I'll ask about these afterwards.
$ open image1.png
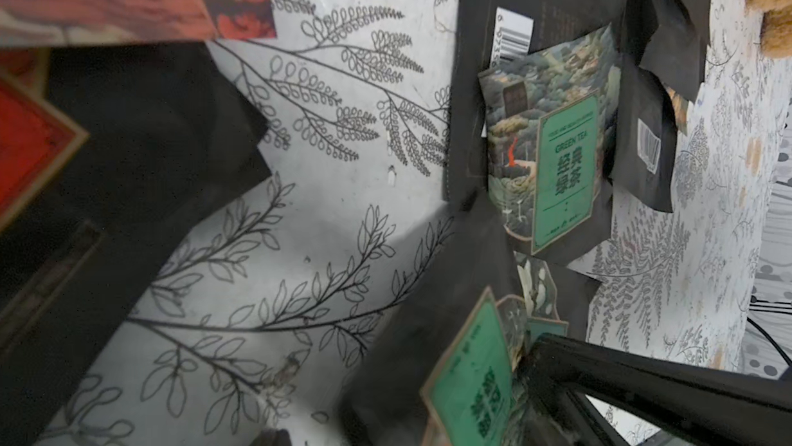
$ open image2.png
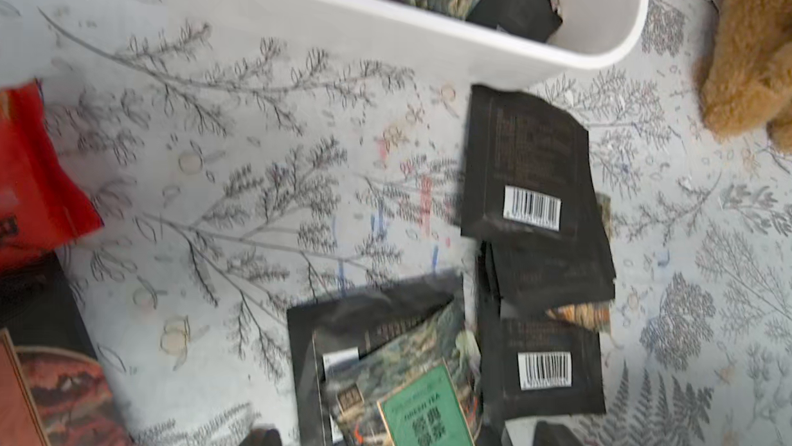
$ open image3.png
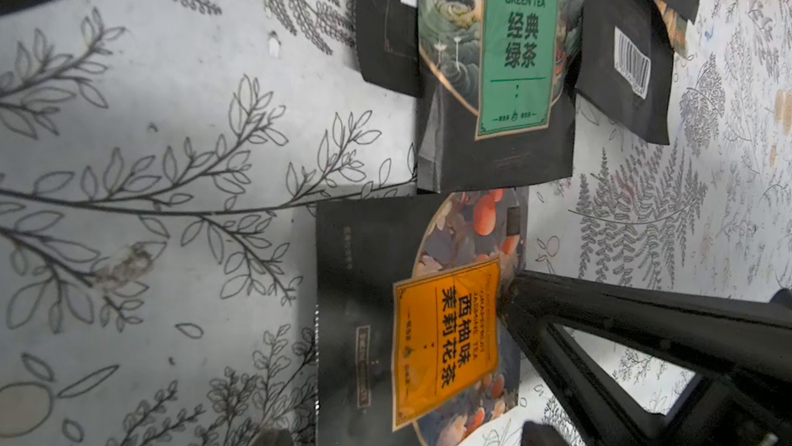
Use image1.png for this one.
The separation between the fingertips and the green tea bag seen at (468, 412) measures 3.4 cm.
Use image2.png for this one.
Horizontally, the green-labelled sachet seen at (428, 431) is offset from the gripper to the right.
